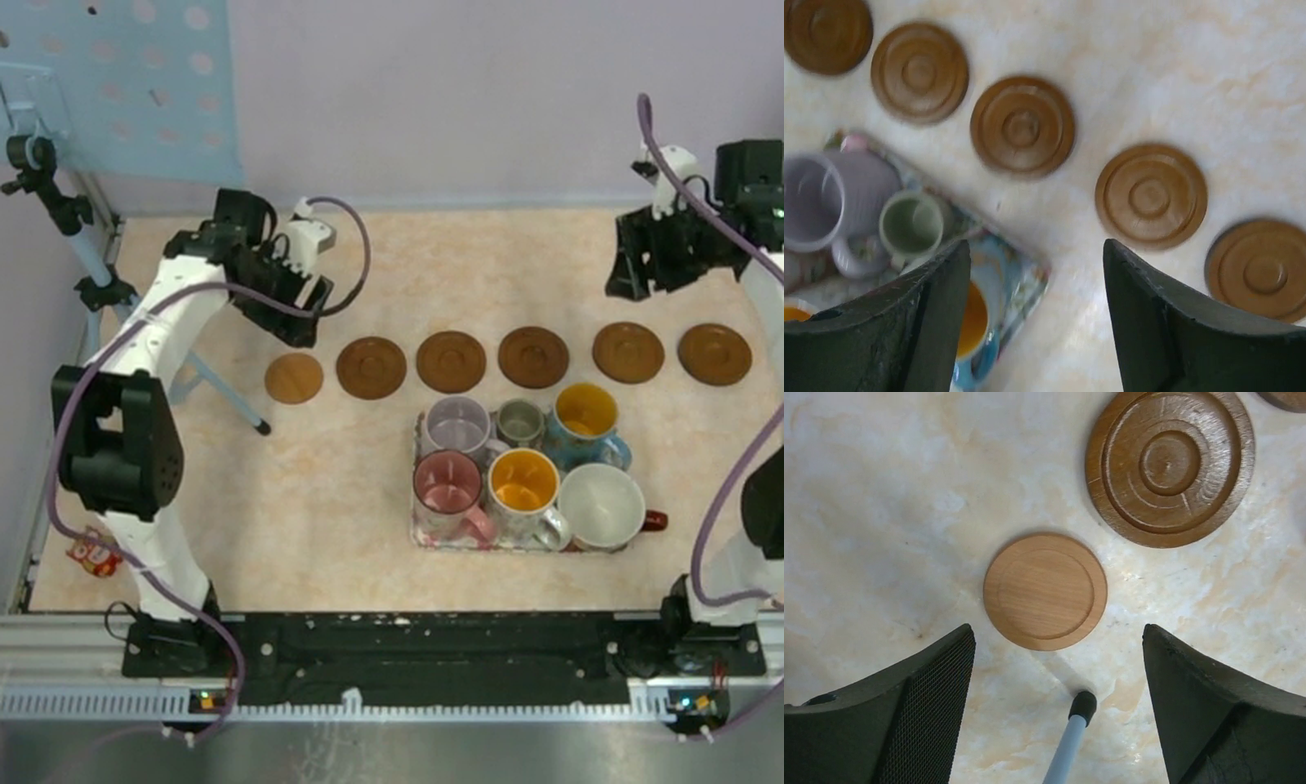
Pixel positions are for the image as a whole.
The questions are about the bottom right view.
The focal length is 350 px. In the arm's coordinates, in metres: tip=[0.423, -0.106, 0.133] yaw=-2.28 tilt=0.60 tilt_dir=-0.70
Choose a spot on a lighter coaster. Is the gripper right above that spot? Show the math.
Lighter coaster: at (1045, 591)
Spot straight below the gripper: (1058, 575)
Gap right in the image ≈ -0.010 m
Gap up in the image ≈ -0.013 m
Image right, in the arm's axes = (cos(yaw), sin(yaw)) = (cos(-2.28), sin(-2.28)) = (-0.651, -0.759)
Image up, in the arm's axes = (-sin(yaw), cos(yaw)) = (0.759, -0.651)
Move = gap right × image right + gap up × image up = -0.010 × (-0.651, -0.759) + (-0.013) × (0.759, -0.651) = (-0.003, 0.016) m
New position = tip + move = (0.423, -0.106) + (-0.003, 0.016) = (0.420, -0.090) m
Length of the move = √((-0.003)² + 0.016²) = 0.016 m
Lined up (within 0.02 m)? 0.016 < 0.02, so yes
